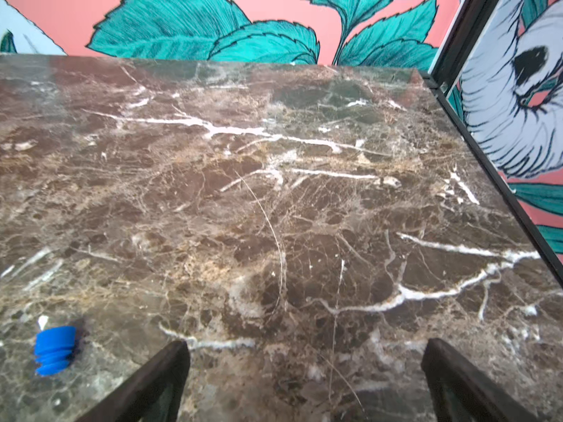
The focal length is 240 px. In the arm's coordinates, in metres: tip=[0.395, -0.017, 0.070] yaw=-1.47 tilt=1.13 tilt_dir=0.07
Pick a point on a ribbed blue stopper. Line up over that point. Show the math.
Ribbed blue stopper: at (54, 350)
Where the gripper would land: (296, 372)
Error right in the picture ≈ -0.131 m
Error up in the picture ≈ 0.005 m
Picture right, in the arm's axes = (cos(yaw), sin(yaw)) = (cos(-1.47), sin(-1.47)) = (0.101, -0.995)
Picture up, in the arm's axes = (-sin(yaw), cos(yaw)) = (0.995, 0.101)
Move = error right × picture right + error up × picture up = -0.131 × (0.101, -0.995) + 0.005 × (0.995, 0.101) = (-0.008, 0.131) m
Goal = tip + move = (0.395, -0.017) + (-0.008, 0.131) = (0.387, 0.114) m
Distance to move = √((-0.008)² + 0.131²) = 0.131 m
Lined up already (within 0.02 m)? 0.131 ≥ 0.02, so no
